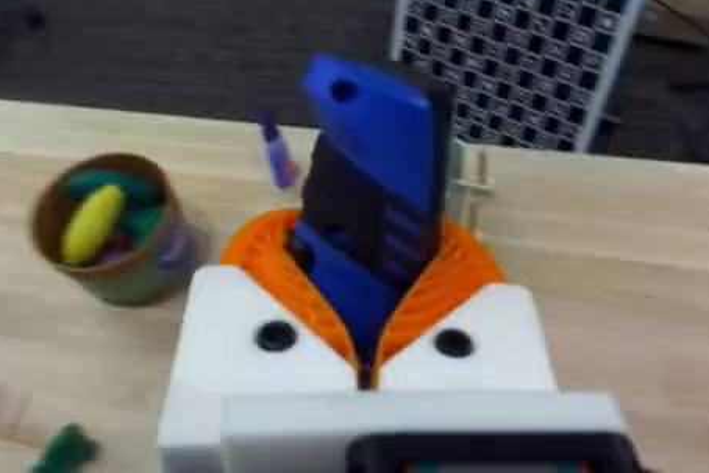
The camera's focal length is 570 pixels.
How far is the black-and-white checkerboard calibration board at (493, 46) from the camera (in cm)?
164.0
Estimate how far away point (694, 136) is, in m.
1.84
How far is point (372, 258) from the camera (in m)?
0.17
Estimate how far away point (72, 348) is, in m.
0.57
